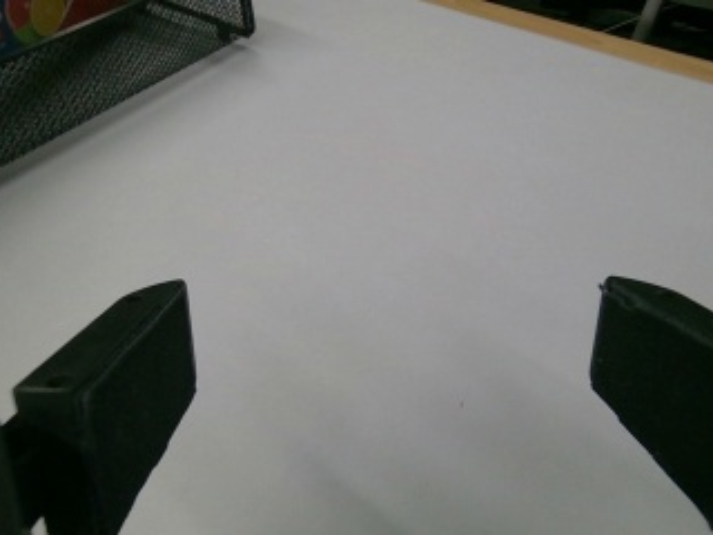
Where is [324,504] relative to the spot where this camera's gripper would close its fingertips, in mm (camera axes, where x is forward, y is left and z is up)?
(50, 18, -73)

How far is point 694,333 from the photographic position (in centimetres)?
7.4

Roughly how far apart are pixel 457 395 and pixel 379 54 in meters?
0.27

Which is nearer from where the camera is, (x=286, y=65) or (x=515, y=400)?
(x=515, y=400)

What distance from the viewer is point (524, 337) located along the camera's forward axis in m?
0.20

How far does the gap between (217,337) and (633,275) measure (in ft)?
0.62

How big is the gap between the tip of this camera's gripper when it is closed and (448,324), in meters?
0.10

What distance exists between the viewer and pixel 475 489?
0.17 metres

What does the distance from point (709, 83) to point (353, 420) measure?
325mm

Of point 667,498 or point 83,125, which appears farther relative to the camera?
point 83,125

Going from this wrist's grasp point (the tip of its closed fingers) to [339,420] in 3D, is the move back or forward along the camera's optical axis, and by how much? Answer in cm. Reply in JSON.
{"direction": "forward", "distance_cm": 6.8}

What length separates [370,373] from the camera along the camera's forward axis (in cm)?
19.2

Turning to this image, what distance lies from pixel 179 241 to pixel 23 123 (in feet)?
0.41

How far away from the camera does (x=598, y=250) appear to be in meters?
0.23

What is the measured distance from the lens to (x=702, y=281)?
0.22m

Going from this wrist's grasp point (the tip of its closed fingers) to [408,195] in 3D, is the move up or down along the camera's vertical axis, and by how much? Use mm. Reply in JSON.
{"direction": "up", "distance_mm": 45}

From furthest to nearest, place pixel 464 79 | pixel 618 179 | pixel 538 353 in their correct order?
pixel 464 79, pixel 618 179, pixel 538 353

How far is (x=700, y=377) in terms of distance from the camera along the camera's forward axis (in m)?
0.07

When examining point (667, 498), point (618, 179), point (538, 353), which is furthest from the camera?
point (618, 179)

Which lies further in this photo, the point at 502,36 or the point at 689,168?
the point at 502,36

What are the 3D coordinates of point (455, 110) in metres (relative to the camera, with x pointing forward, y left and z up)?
(0.307, -0.063, 0.100)

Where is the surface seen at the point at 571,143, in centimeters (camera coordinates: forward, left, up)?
(28.4, -12.6, 7.3)

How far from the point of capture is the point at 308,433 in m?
0.18

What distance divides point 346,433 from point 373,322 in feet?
0.16

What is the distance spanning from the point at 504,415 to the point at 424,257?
8.1cm

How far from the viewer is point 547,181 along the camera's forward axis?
0.26 meters

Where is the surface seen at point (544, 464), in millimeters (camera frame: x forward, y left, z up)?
(170, -66, -69)
